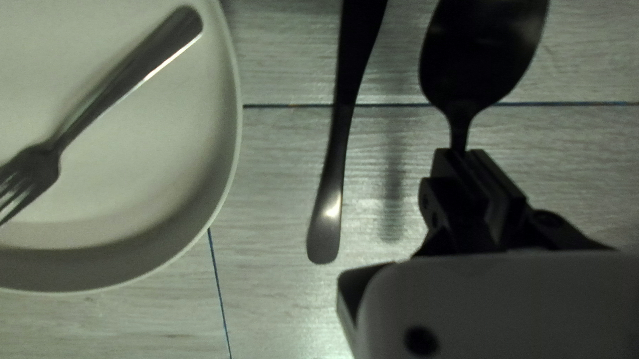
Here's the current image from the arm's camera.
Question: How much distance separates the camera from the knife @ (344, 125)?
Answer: approximately 19.9 centimetres

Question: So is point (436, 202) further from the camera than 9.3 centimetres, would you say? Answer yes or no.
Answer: yes

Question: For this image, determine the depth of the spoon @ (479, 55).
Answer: approximately 12.9 centimetres

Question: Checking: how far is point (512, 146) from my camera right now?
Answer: approximately 21.0 centimetres

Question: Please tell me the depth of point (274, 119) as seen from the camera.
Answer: approximately 20.0 centimetres

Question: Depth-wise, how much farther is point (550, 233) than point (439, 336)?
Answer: approximately 4.3 centimetres

